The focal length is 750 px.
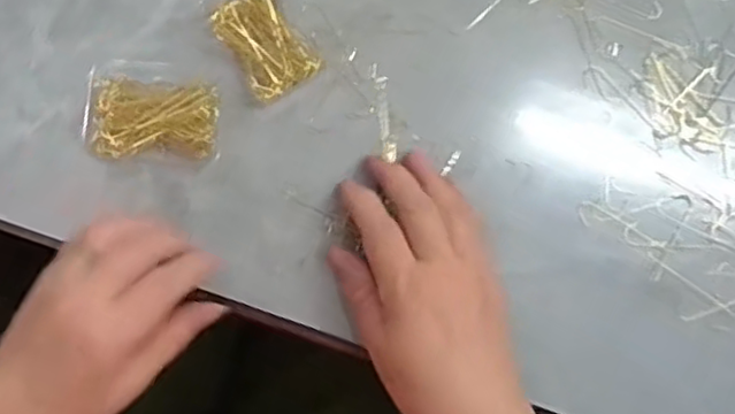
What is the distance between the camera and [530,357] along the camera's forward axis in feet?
1.46

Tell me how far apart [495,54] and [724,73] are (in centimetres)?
14.9

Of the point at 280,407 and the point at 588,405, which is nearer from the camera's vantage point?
the point at 588,405

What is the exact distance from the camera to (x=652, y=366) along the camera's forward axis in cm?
46.6

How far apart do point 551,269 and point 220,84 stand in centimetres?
22.2

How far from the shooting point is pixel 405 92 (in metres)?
0.47

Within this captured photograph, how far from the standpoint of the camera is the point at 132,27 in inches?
17.38

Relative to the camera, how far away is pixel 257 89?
0.44 metres

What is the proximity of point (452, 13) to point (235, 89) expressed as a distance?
149 mm

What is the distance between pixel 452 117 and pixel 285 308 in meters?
0.16

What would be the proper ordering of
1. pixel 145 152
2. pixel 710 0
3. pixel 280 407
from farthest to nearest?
pixel 280 407 > pixel 710 0 > pixel 145 152

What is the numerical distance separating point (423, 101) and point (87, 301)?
0.23 metres

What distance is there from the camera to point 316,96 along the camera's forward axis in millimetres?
454

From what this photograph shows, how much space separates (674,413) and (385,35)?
0.27 meters

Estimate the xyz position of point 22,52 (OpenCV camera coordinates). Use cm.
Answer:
(-21.1, -9.4, 42.6)

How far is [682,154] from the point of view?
1.627ft

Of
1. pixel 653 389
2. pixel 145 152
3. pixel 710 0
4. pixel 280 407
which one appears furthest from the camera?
pixel 280 407

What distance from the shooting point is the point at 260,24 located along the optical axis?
444 mm

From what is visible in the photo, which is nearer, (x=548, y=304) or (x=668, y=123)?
(x=548, y=304)

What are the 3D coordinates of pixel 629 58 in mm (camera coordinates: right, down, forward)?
(163, -96, 503)

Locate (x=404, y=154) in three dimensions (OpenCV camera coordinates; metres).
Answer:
(0.020, -0.032, 0.453)

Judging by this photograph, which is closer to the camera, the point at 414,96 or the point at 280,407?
the point at 414,96

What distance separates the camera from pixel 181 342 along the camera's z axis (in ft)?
1.26
